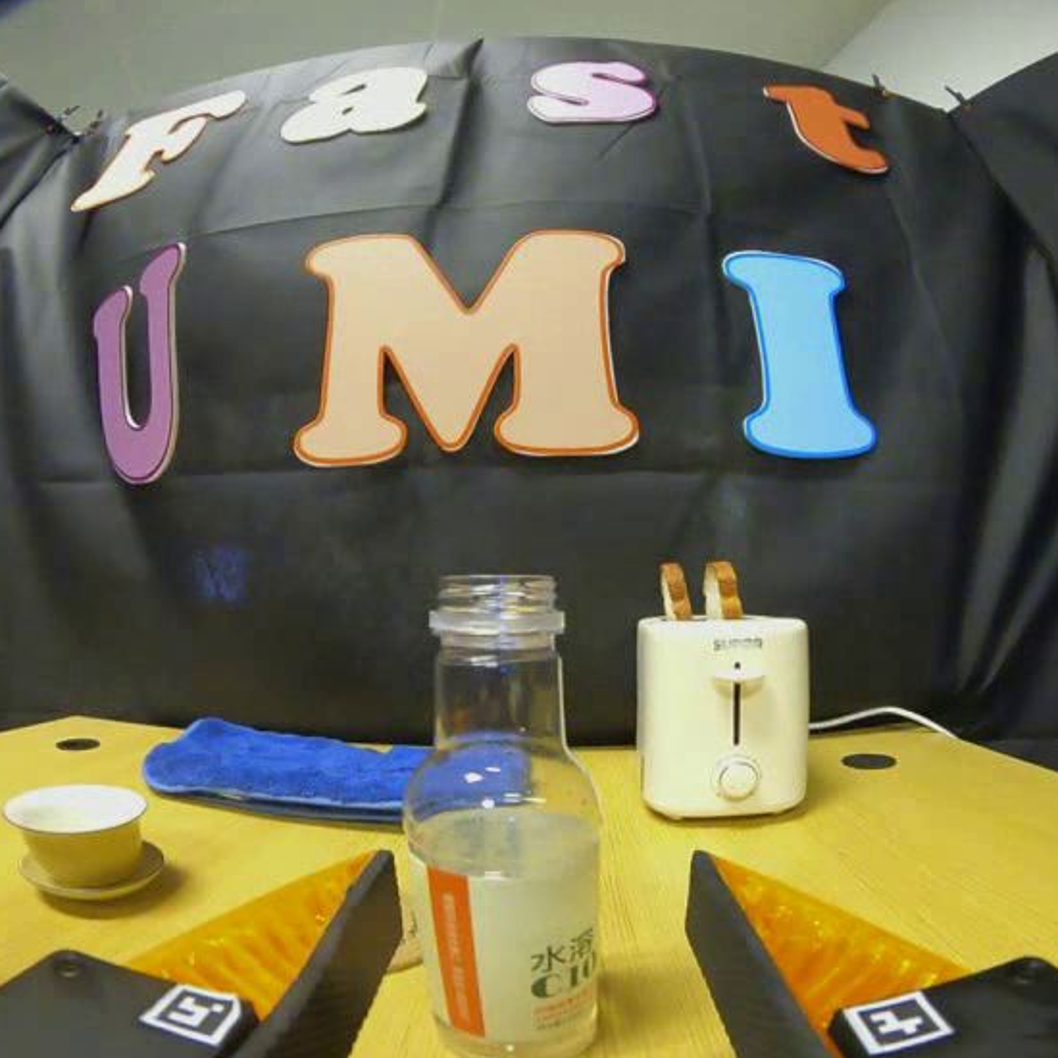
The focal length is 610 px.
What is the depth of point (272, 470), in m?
0.63
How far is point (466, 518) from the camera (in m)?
0.64
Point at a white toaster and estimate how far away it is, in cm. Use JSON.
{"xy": [720, 666], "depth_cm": 42.4}
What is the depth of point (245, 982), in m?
0.08
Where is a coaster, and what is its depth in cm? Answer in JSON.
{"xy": [147, 858], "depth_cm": 27.9}
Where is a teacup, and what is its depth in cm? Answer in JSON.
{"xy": [70, 845], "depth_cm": 22.3}
